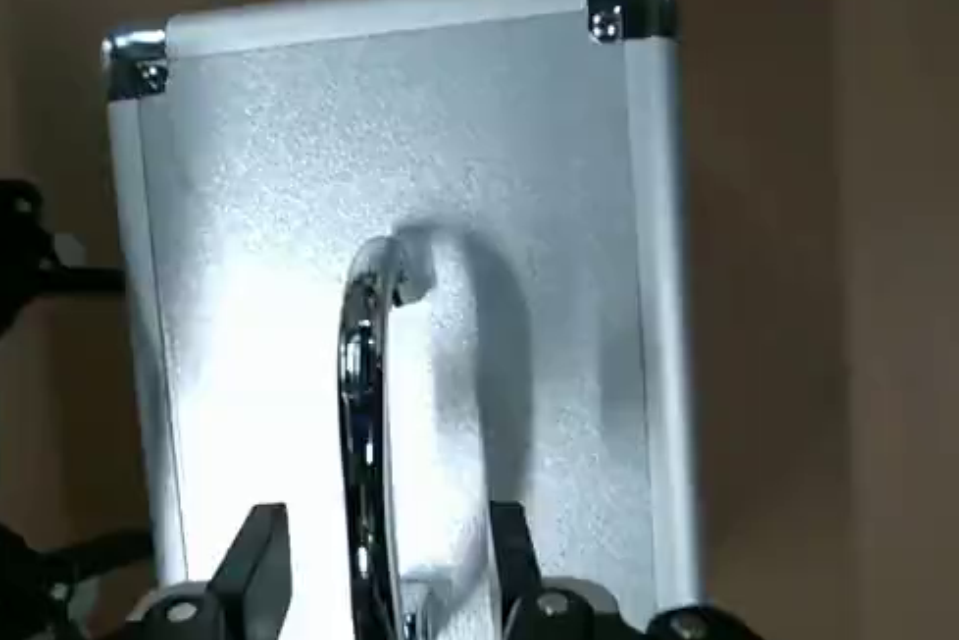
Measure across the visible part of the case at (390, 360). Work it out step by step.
Actual size ≈ 14.8 cm
Endpoints: (139, 387), (685, 329)
Size in pixels = √((685 - 139)² + (387 - 329)²) = 549 px
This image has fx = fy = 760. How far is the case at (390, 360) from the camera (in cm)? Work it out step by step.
Distance = focal length · actual size / size in pixels = 760 · 14.8 / 549 = 20.5 cm
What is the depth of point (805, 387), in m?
0.34
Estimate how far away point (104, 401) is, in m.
0.39
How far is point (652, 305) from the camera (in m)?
0.19
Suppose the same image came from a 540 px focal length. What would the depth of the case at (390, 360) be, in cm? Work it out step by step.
Distance = focal length · actual size / size in pixels = 540 · 14.8 / 549 = 14.6 cm
